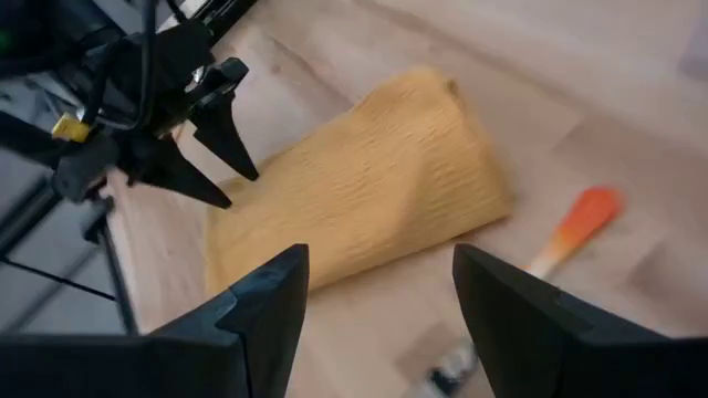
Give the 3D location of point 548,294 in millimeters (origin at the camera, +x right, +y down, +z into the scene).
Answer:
(38, 19, 71)

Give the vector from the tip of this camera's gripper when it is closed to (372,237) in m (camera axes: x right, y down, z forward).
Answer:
(0.003, 0.009, 0.159)

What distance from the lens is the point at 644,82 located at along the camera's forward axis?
254mm

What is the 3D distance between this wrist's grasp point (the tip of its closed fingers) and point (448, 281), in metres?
0.162

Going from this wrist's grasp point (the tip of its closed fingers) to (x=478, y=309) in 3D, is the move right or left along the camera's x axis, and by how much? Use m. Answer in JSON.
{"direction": "right", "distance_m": 0.021}

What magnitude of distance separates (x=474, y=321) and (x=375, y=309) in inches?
7.16

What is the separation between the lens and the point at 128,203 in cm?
46.0

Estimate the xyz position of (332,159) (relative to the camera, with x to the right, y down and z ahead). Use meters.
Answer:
(-0.019, -0.035, 0.314)

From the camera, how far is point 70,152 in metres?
0.239

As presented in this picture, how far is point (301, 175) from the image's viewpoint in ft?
1.075

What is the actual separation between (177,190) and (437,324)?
23.0 cm

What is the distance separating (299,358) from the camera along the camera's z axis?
27.8 cm

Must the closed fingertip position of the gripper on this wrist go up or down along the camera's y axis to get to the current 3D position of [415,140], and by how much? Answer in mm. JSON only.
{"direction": "up", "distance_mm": 62}

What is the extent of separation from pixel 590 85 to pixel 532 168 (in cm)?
8.0

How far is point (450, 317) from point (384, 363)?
57 millimetres

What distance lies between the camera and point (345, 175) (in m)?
0.301

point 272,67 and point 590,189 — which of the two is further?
point 272,67

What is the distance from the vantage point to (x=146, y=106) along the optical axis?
255 millimetres

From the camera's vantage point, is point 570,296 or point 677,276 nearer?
point 570,296

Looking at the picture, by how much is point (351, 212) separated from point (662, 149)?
0.215m

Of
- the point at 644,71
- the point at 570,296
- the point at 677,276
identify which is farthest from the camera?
the point at 644,71

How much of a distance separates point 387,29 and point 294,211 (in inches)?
8.87

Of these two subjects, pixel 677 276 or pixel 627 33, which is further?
pixel 627 33

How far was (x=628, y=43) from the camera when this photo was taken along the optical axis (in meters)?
0.270

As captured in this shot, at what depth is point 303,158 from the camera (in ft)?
1.083

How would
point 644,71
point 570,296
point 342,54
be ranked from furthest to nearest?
point 342,54, point 644,71, point 570,296

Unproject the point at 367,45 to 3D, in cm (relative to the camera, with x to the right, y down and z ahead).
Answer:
(1.4, -16.8, 38.9)
